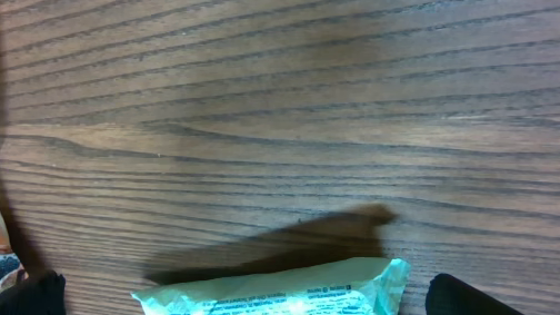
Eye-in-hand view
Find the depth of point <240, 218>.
162 mm

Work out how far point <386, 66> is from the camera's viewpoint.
132 mm

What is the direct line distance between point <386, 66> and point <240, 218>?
87 mm

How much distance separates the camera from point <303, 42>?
134 mm

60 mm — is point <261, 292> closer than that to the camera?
No

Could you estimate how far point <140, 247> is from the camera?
177 mm

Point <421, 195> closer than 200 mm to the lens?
Yes

